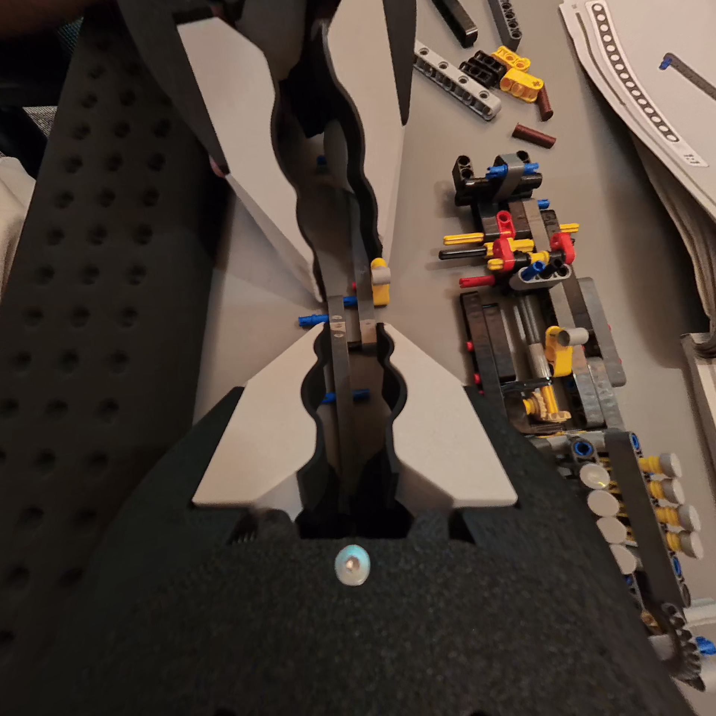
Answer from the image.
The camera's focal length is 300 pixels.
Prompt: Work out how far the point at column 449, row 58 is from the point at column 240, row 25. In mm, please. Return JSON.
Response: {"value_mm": 144}

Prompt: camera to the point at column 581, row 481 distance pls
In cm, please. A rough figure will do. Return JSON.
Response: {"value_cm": 10}

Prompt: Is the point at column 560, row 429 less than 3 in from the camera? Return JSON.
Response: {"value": false}

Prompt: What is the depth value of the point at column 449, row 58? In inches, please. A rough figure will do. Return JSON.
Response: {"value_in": 8}

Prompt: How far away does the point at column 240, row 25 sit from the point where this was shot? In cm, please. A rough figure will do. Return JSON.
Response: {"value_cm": 11}

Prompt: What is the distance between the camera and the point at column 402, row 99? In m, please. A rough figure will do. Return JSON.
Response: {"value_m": 0.12}

